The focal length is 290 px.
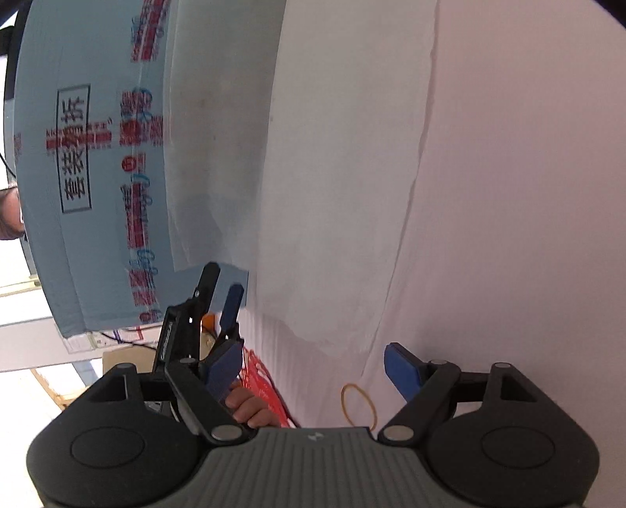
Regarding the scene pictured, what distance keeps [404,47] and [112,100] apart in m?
0.254

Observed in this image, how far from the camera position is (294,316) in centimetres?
29.1

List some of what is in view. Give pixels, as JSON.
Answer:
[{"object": "rubber band", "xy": [357, 404]}]

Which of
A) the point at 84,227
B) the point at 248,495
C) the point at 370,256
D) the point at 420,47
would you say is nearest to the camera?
the point at 248,495

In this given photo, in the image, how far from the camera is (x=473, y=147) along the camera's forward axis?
0.393 feet

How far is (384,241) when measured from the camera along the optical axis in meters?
0.179

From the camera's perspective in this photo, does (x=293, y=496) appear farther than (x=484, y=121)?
No

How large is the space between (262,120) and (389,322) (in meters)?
0.247

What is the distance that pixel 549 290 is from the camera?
93 mm

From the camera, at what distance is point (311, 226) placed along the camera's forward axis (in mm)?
248

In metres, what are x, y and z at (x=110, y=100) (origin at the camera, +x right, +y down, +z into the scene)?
(-0.191, -0.152, 0.204)

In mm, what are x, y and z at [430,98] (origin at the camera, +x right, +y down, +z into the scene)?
(63, -86, 135)

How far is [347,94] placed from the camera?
190 mm

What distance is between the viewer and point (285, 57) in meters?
0.254

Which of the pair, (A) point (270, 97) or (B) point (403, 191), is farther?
(A) point (270, 97)

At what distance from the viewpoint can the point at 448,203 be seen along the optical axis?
13.7 centimetres

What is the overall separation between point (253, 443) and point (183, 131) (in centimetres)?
29.3

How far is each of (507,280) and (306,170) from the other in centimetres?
18.2
